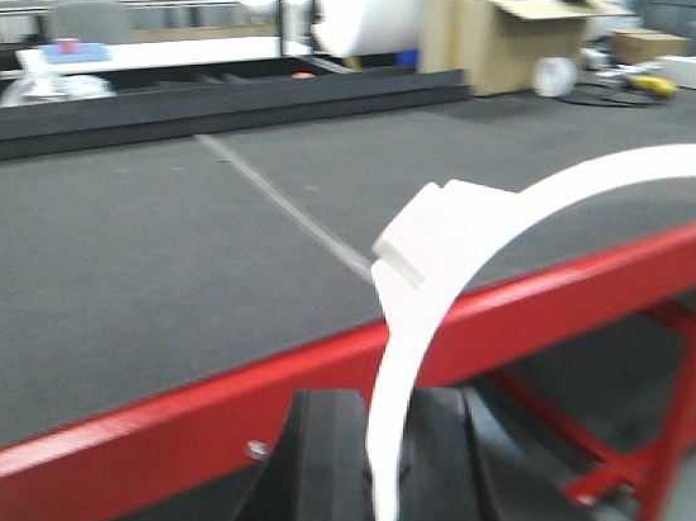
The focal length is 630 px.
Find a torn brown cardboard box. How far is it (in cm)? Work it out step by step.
Location: (634, 46)
Opposite edges: (611, 46), (690, 46)
Apparent size = 690 - 611 = 79 px
True size ≈ 26.4 cm
Distance = focal length · true size / apparent size = 630 · 26.4 / 79 = 210.5 cm
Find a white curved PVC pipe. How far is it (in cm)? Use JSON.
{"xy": [454, 226], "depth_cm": 18.1}
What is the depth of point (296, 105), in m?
1.471
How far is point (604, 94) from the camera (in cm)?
174.3
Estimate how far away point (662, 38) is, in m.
2.111
